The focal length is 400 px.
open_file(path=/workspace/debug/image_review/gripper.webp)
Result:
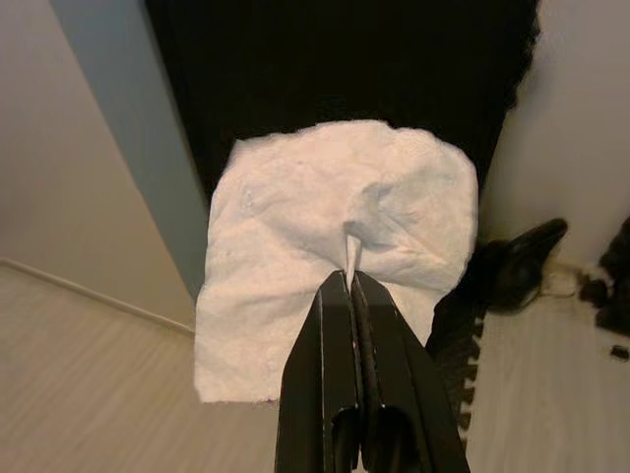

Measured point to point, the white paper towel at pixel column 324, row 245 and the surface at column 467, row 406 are 88.4 centimeters apart.
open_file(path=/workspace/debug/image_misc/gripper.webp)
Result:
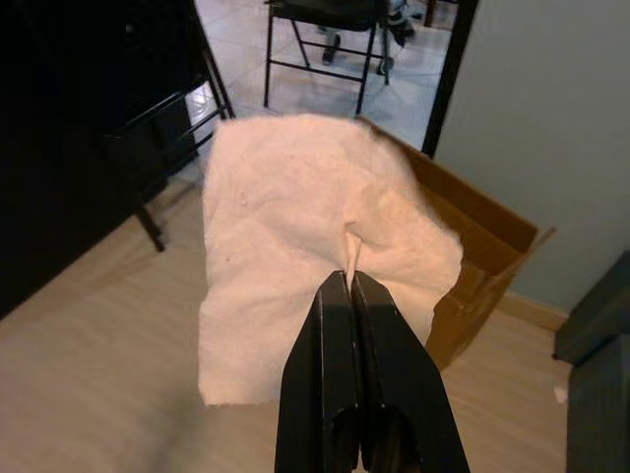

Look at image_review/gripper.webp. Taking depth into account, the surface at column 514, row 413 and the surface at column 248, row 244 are 92.9 centimeters apart.
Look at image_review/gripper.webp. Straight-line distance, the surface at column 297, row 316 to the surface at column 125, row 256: 83.1 centimeters.
